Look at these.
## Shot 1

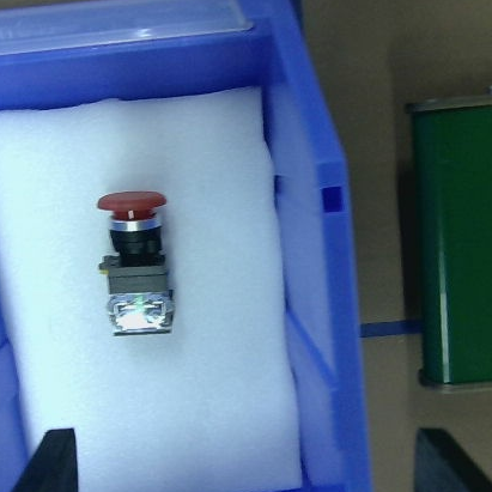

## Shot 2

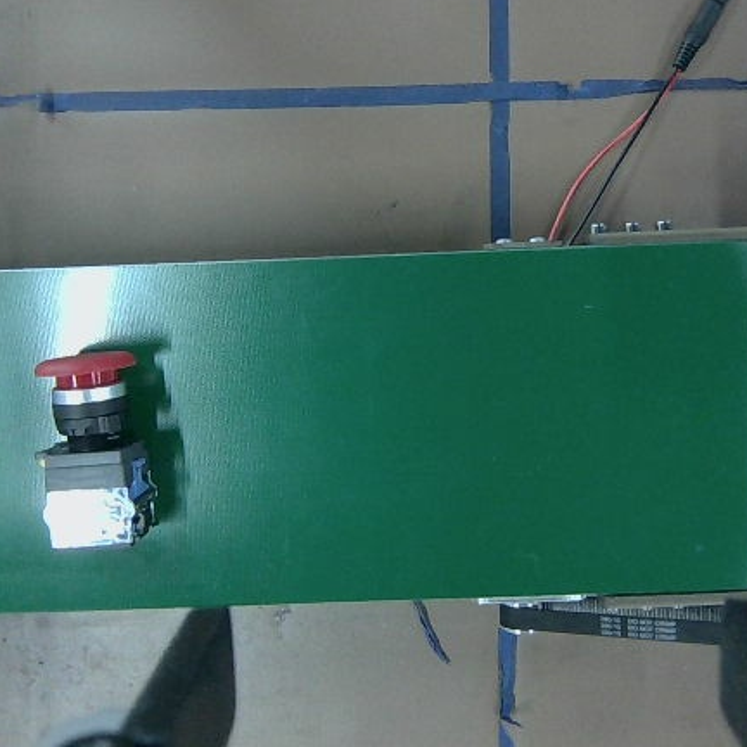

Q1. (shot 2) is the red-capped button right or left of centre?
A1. left

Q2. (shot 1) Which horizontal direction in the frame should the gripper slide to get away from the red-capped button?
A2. right

